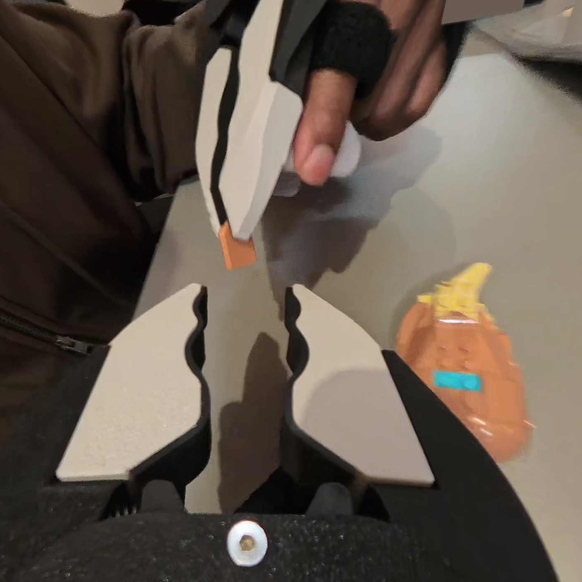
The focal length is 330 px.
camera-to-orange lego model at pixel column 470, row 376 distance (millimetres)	143
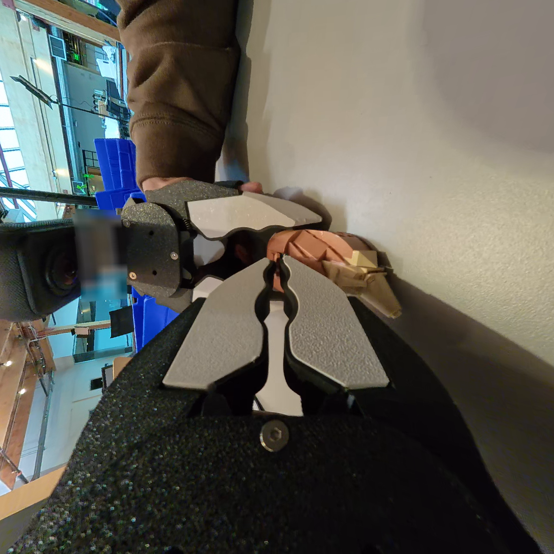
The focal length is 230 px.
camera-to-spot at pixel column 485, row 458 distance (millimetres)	97
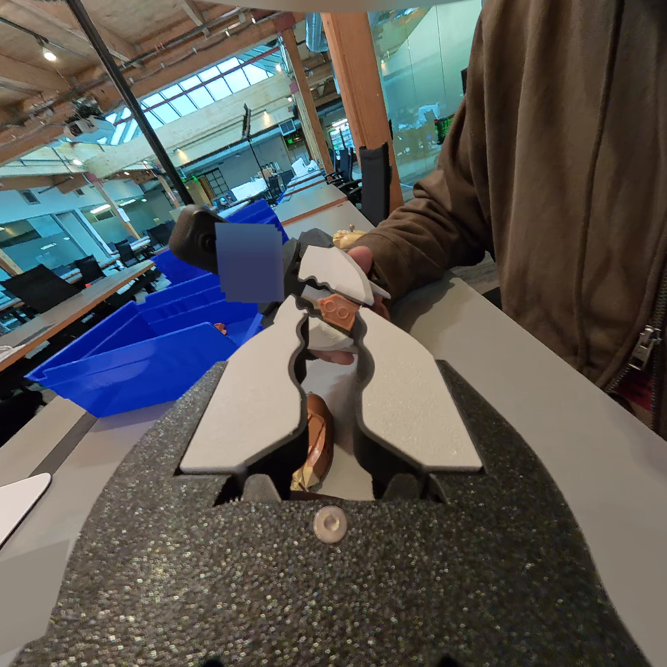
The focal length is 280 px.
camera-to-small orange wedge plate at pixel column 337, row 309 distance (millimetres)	150
